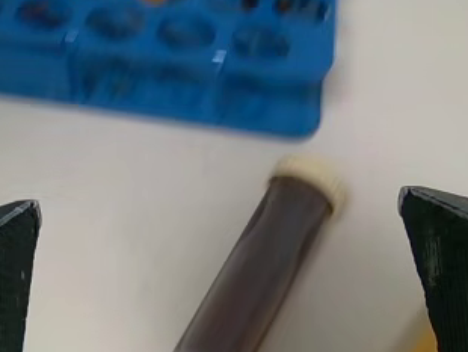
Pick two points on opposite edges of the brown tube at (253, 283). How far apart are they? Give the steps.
Physical size ≈ 2.5 cm
Edge pixels: (224, 267), (284, 301)
Size in pixels = √((284 - 224)² + (301 - 267)²) = 69 px
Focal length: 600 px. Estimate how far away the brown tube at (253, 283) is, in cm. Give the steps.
Depth = focal length × physical size / size in pixels = 600 × 2.5 / 69 = 21.7 cm
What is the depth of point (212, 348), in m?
0.20
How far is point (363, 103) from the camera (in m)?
0.30
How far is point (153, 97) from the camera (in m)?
0.29
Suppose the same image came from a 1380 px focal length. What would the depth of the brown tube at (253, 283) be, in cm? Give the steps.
Depth = focal length × physical size / size in pixels = 1380 × 2.5 / 69 = 50.0 cm
